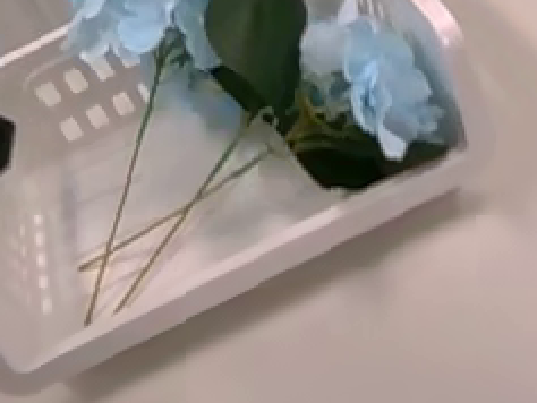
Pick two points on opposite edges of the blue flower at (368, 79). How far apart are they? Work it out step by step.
Actual size ≈ 10.6 cm
Endpoints: (307, 29), (435, 134)
Size in the image = √((435 − 307)² + (134 − 29)²) = 166 px
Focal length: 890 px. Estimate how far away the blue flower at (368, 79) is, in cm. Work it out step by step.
Depth = focal length × actual size ÷ size in the image = 890 × 10.6 ÷ 166 = 56.8 cm
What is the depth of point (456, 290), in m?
0.55
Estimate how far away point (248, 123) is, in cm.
71.7
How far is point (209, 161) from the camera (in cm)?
71.0
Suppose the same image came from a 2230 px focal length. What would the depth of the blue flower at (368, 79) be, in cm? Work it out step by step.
Depth = focal length × actual size ÷ size in the image = 2230 × 10.6 ÷ 166 = 142.4 cm
